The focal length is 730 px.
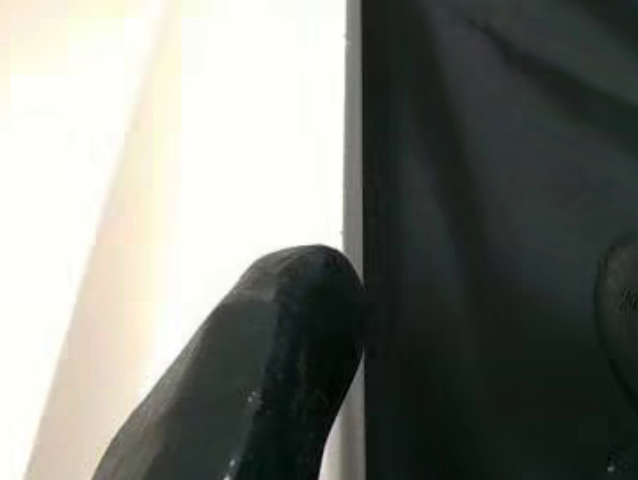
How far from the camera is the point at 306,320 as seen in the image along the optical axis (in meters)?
0.079

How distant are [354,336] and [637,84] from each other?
5.68 inches

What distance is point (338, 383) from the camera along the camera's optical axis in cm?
8.6

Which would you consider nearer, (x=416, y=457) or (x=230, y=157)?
(x=416, y=457)

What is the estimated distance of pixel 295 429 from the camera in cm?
7.0

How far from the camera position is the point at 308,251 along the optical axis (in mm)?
97

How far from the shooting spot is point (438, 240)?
174 millimetres

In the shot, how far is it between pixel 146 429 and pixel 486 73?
0.169 m

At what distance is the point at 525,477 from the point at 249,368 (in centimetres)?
8.3

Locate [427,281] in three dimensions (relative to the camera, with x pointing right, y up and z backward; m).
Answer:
(0.025, -0.009, -0.167)

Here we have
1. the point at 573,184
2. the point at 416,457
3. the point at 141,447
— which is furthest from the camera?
the point at 573,184

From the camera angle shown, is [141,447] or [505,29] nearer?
[141,447]

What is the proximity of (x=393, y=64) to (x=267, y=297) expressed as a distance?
15.4 centimetres

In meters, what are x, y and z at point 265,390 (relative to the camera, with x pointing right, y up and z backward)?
(-0.005, -0.013, -0.067)

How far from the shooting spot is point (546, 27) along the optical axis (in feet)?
0.712

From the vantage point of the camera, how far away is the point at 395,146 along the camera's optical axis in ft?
0.645

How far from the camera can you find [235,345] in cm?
7.2

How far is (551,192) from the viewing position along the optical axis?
17.7cm

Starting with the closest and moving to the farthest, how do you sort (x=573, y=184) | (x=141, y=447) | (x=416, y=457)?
1. (x=141, y=447)
2. (x=416, y=457)
3. (x=573, y=184)

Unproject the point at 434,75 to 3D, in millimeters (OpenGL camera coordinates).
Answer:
(34, 49, -213)
